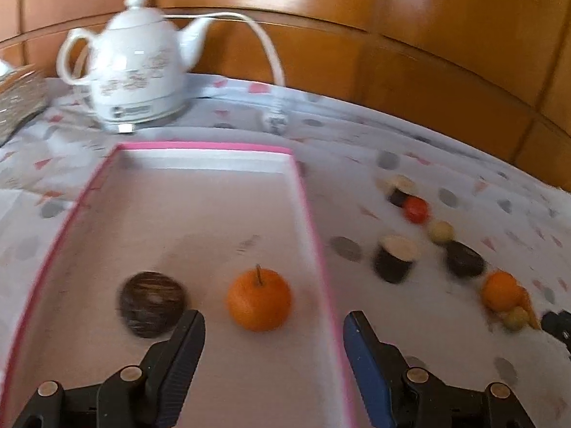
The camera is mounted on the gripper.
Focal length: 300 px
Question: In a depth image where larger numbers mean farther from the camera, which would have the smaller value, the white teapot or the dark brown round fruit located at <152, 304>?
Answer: The dark brown round fruit.

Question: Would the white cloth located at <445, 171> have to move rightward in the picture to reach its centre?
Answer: No.

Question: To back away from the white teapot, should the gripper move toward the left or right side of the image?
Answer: Right.

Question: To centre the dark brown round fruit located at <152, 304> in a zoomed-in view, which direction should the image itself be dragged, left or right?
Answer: Right.

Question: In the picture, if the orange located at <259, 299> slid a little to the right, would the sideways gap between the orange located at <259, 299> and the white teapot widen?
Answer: Yes.

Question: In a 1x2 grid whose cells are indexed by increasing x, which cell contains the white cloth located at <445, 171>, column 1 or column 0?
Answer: Column 1.

